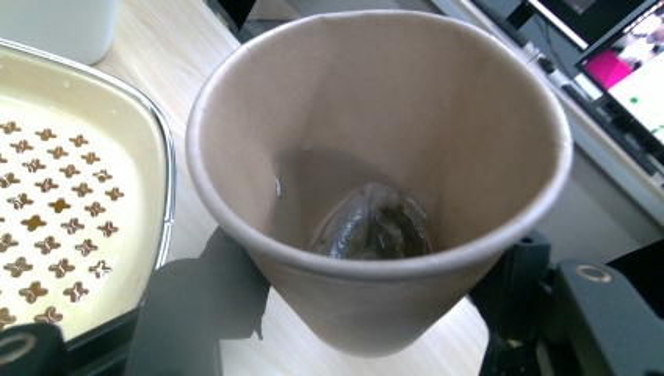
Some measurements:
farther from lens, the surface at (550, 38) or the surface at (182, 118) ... The surface at (550, 38)
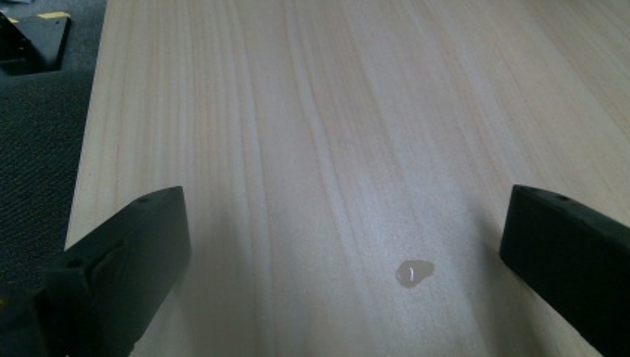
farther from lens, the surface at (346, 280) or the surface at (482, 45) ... The surface at (482, 45)
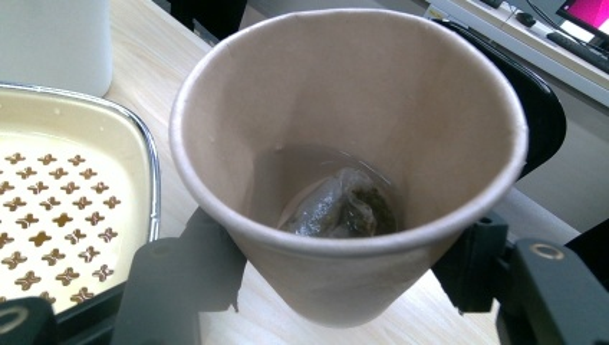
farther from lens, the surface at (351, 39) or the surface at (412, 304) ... The surface at (412, 304)
